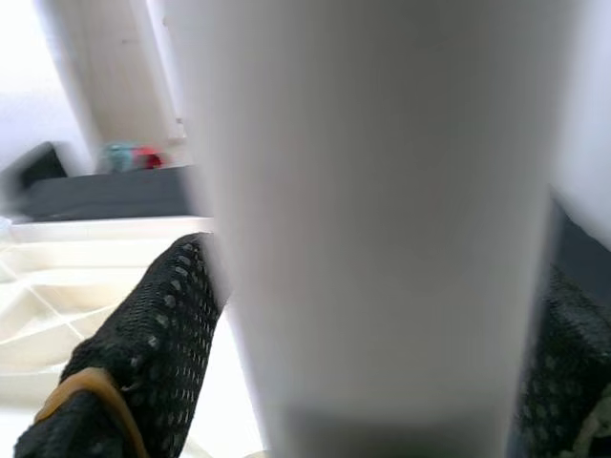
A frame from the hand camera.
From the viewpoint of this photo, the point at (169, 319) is 6.3 centimeters away.
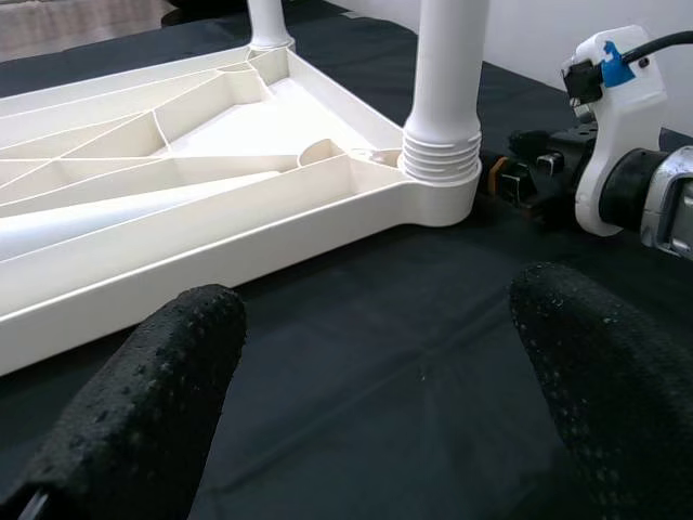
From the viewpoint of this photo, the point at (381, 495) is 18.4 centimeters away.
